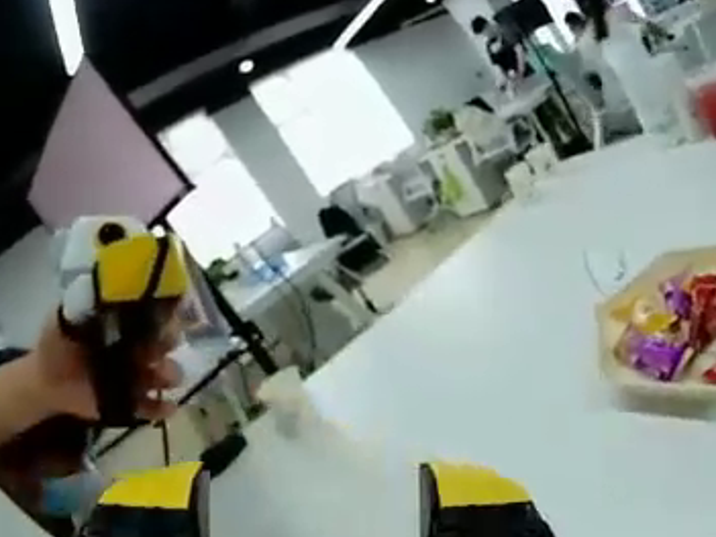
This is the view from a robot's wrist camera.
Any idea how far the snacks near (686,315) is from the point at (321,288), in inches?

93.6

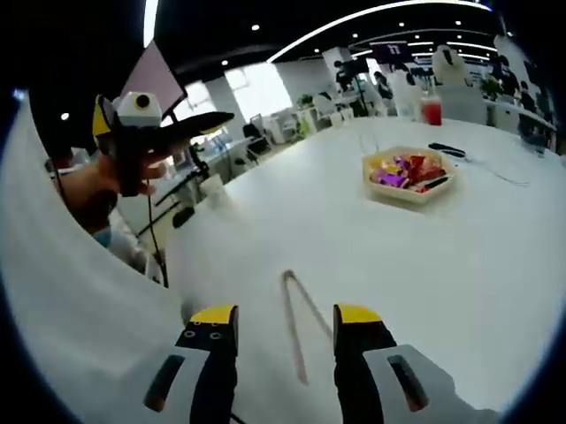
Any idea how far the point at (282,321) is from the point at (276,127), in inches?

190.8

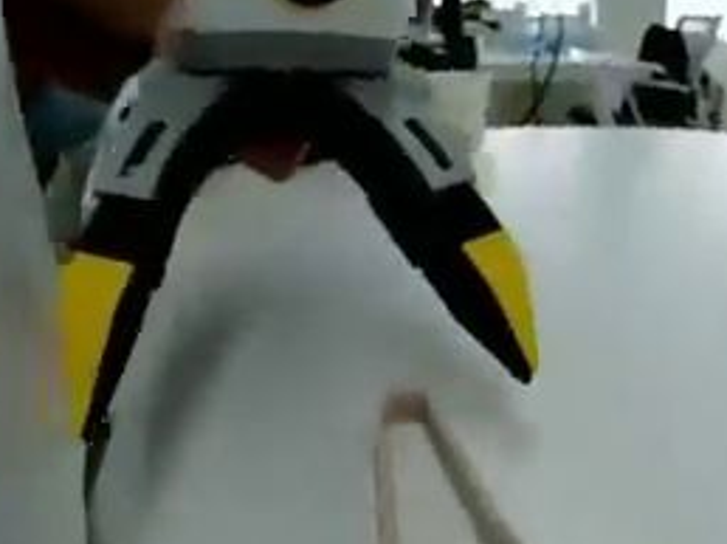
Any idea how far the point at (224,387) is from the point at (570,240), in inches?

8.5

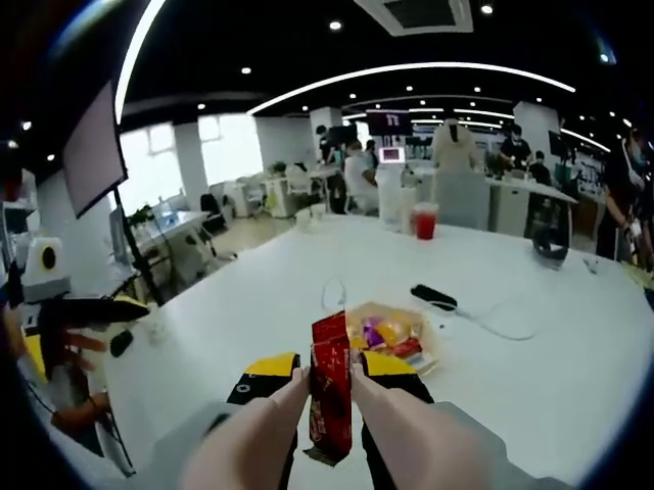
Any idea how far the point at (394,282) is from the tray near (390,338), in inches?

8.2

